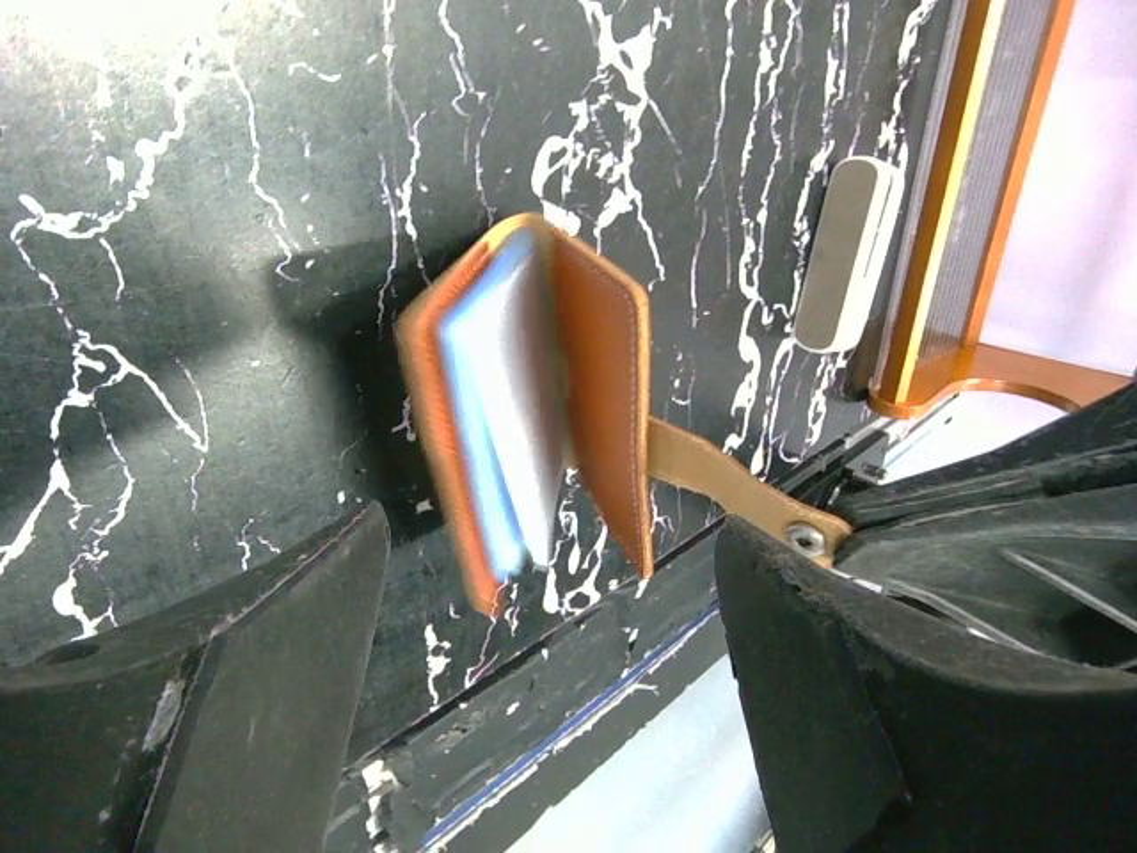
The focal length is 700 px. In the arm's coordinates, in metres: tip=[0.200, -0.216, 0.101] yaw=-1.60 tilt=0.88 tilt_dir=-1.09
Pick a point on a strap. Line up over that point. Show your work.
Strap: pixel (736, 487)
Going straight down, the gripper lands at: (332, 399)
Gap right in the image ≈ 0.054 m
Gap up in the image ≈ -0.010 m
Image right, in the arm's axes = (cos(yaw), sin(yaw)) = (cos(-1.60), sin(-1.60)) = (-0.029, -1.000)
Image up, in the arm's axes = (-sin(yaw), cos(yaw)) = (1.000, -0.029)
Move = gap right · image right + gap up · image up = 0.054 · (-0.029, -1.000) + (-0.010) · (1.000, -0.029) = (-0.012, -0.054) m
New position = tip + move = (0.200, -0.216) + (-0.012, -0.054) = (0.188, -0.270) m
Length of the move = √((-0.012)² + (-0.054)²) = 0.055 m
Lined up before moving (within 0.02 m)? 0.055 ≥ 0.02, so no
